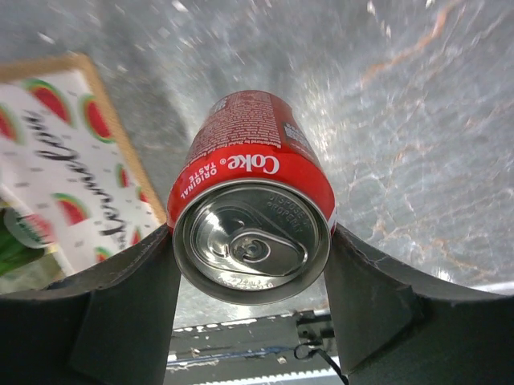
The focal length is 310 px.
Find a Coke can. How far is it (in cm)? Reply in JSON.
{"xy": [250, 200], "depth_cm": 10.8}
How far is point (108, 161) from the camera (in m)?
0.290
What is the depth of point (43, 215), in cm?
19.3
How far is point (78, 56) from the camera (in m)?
0.281
